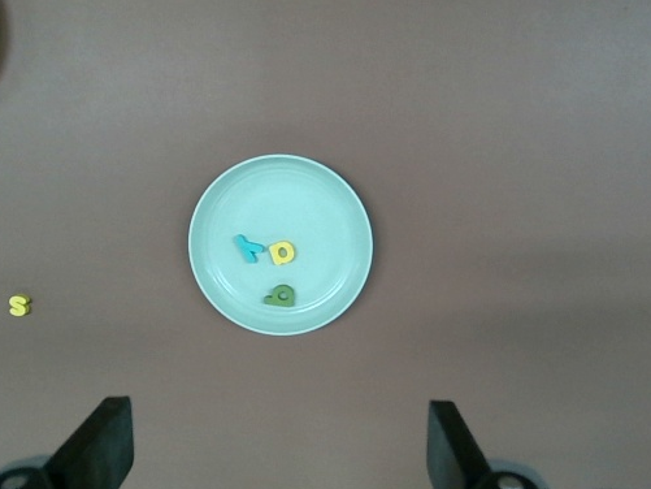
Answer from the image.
The mint-green plate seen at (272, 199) lies ahead of the gripper tips, along the gripper axis, by 39.8 cm.
Aligning the TCP with the mint-green plate requires a shift to the left.
